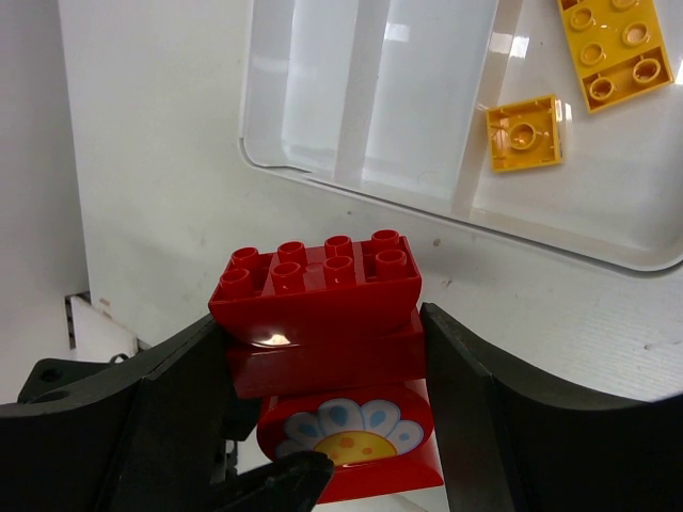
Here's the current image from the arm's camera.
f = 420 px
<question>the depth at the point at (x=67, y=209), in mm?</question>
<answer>About 643 mm</answer>
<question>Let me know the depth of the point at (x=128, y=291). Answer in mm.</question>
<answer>About 545 mm</answer>
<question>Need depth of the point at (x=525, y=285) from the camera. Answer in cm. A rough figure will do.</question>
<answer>About 24 cm</answer>
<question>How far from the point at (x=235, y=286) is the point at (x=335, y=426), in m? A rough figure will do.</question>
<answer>About 0.06 m</answer>
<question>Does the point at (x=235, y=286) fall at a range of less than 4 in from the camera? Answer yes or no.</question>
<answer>No</answer>
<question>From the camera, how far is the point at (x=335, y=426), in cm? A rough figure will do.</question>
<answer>About 15 cm</answer>
